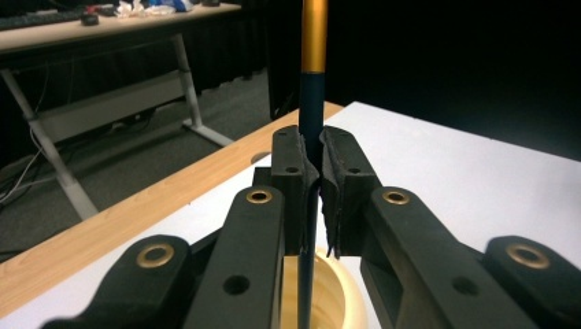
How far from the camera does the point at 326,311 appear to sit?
221 mm

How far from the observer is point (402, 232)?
65 millimetres

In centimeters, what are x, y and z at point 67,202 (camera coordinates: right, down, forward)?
(-107.2, 18.0, 141.9)

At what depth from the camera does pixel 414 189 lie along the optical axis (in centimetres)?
39.0

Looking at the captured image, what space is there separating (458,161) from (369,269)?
1.405 feet

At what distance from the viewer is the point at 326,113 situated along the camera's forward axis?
626 mm

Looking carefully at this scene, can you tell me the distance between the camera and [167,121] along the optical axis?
2127 millimetres

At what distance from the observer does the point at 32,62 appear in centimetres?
81.7

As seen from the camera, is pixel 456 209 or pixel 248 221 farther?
pixel 456 209

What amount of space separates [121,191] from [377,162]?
4.684 ft

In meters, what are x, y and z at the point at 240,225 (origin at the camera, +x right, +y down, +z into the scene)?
(-0.011, 0.014, 0.066)

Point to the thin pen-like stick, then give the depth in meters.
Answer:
(310, 115), 0.103 meters

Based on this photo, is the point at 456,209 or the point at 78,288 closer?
the point at 78,288

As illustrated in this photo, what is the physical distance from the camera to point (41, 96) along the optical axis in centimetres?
136.6

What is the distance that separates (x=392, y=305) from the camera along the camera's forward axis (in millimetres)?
71

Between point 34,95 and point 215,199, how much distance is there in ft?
4.840

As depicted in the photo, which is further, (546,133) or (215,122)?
(215,122)

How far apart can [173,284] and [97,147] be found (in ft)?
7.015
